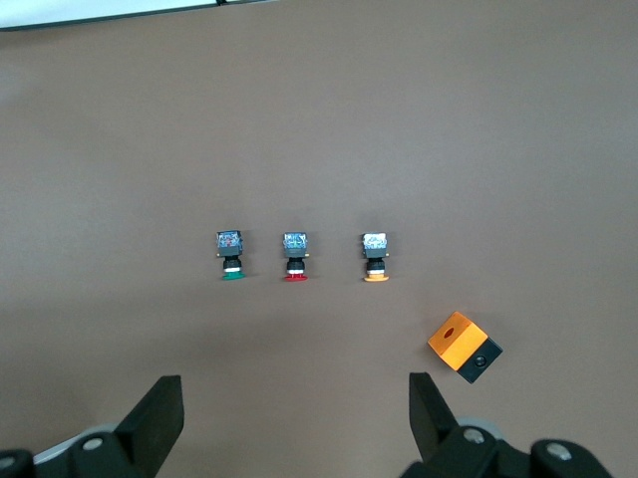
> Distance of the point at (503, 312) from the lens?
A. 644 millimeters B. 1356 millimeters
A
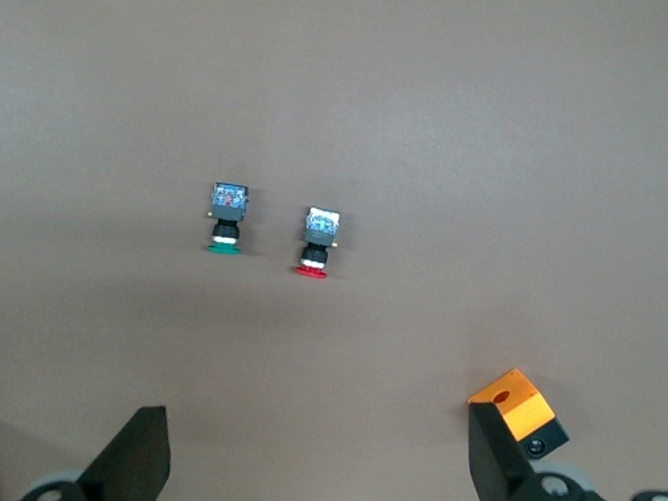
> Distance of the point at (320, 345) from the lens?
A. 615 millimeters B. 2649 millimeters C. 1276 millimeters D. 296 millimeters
A
